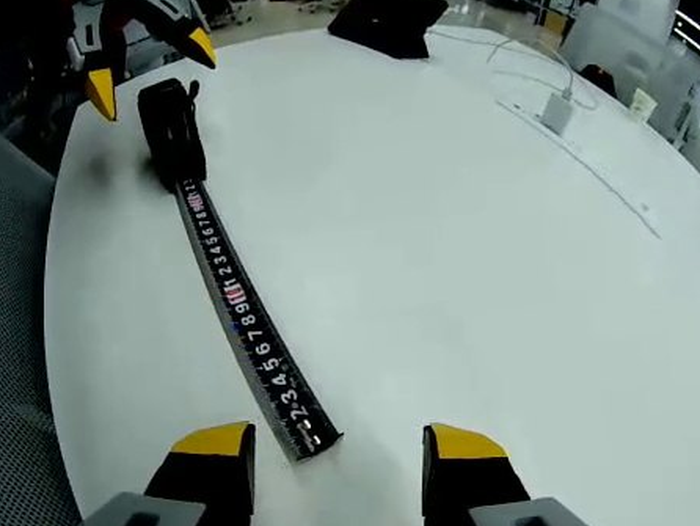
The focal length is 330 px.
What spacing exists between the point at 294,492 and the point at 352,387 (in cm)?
6.5

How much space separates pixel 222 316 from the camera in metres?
0.184

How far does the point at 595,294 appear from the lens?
0.714 feet

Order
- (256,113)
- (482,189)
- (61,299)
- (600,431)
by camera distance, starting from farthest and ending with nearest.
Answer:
(256,113), (482,189), (61,299), (600,431)

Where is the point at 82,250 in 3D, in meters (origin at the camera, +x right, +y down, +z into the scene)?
(-0.223, -0.010, 0.212)

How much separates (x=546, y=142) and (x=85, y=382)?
0.526 m

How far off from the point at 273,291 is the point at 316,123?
206 mm

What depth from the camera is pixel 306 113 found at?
33.7 cm

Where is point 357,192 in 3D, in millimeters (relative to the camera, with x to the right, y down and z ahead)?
(6, -56, 262)

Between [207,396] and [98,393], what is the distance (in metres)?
0.077

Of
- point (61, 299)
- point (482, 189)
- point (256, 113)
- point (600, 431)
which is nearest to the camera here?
point (600, 431)

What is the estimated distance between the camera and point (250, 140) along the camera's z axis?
302mm

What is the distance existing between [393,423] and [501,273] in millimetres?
131

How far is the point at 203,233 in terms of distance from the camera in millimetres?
213

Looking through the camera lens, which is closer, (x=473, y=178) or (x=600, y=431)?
(x=600, y=431)

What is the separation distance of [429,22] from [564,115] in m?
0.276

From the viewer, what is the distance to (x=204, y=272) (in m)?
0.203

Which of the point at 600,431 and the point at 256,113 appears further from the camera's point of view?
the point at 256,113

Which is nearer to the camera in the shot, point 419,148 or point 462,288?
point 462,288

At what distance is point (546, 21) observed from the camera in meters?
3.643

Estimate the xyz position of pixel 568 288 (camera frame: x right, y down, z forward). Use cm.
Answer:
(17.2, 2.0, 22.0)

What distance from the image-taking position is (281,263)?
0.710ft

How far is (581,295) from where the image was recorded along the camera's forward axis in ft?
0.709
